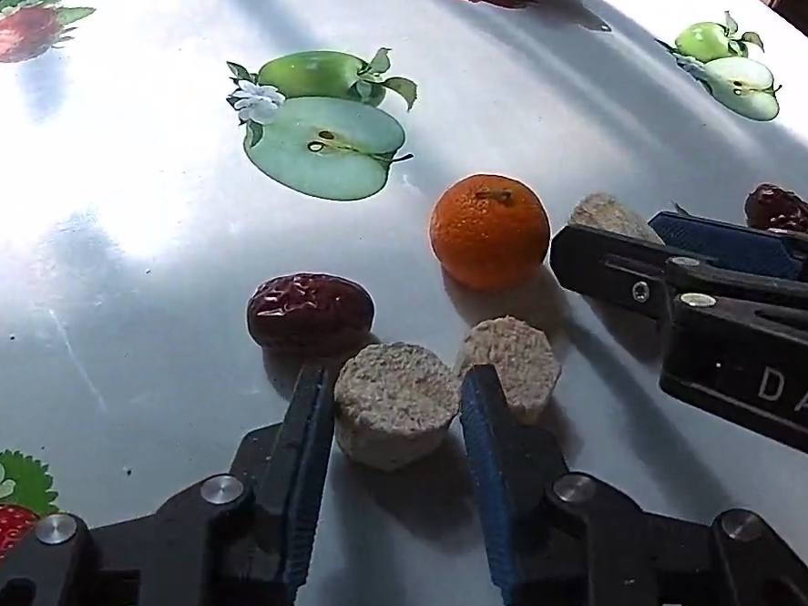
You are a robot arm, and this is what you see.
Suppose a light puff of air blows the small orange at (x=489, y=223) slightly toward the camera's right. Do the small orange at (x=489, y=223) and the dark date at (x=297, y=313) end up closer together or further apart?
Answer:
Further apart.
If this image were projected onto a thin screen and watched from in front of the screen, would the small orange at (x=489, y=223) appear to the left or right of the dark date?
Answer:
Right.
